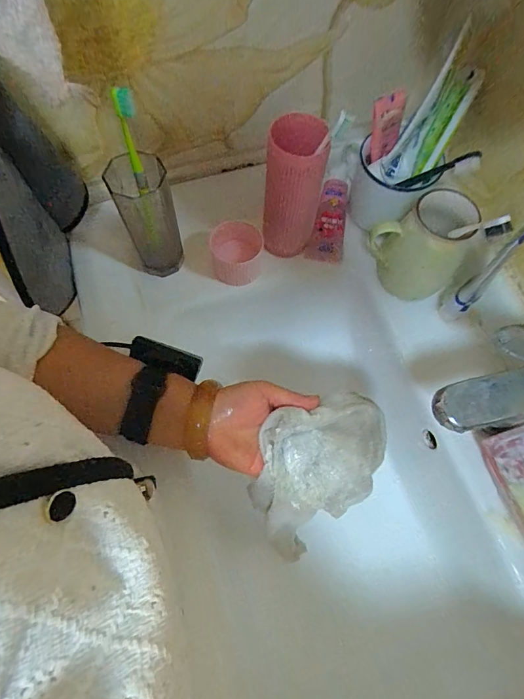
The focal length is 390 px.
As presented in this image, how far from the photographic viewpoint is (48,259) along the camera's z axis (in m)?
0.432

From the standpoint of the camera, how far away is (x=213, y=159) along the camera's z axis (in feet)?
1.709

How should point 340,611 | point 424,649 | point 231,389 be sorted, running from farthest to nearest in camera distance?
point 340,611 > point 424,649 > point 231,389

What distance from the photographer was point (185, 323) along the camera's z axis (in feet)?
1.639

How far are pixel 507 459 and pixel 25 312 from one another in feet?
1.572

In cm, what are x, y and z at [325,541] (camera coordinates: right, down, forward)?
(7.9, 23.9, 48.4)

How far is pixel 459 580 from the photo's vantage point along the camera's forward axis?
0.412m

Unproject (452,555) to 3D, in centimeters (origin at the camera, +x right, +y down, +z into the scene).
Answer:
(20.6, 22.3, 42.2)

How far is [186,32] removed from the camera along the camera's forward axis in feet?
1.261

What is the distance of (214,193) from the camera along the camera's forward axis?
21.67 inches

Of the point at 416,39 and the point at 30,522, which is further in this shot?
the point at 416,39

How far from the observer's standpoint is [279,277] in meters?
0.501

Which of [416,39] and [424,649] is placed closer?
[424,649]

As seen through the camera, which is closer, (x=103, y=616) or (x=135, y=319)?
(x=103, y=616)

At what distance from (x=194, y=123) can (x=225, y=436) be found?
0.374 metres

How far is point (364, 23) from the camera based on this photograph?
1.397ft

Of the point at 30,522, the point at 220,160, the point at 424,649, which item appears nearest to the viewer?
the point at 30,522

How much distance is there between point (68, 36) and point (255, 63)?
0.626 ft

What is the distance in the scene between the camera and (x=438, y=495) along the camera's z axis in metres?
0.443

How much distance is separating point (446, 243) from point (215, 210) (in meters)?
0.312

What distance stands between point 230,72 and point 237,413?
14.75 inches

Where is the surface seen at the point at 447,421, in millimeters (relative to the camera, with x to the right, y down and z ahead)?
(148, 58, 313)

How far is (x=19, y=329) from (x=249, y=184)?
1.231ft
